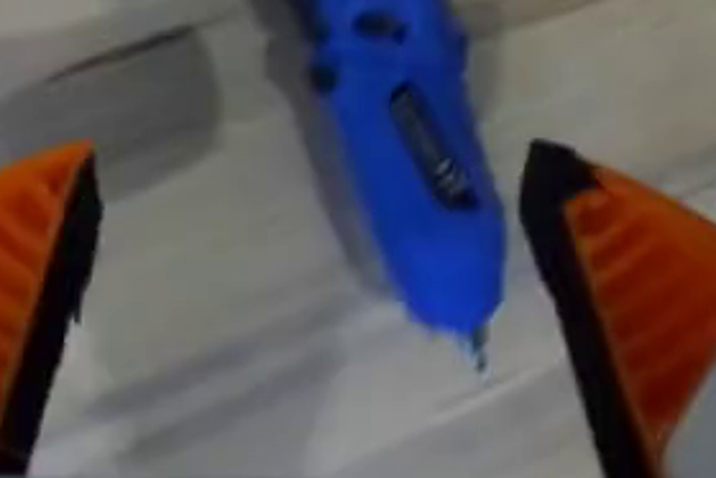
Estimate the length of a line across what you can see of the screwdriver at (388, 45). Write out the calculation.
Real span ~ 4.9 cm
Edge pixels: (310, 72), (455, 23)
Span in pixels = sqrt((455 - 310)**2 + (72 - 23)**2) = 153 px
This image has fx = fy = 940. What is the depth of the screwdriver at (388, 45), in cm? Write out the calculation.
Depth = focal length * real span / span in pixels = 940 * 4.9 / 153 = 30.1 cm
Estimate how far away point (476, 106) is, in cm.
34.8
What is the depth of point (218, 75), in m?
0.312
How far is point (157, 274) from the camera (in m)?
0.319
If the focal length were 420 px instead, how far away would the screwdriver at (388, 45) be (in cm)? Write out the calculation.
Depth = focal length * real span / span in pixels = 420 * 4.9 / 153 = 13.5 cm
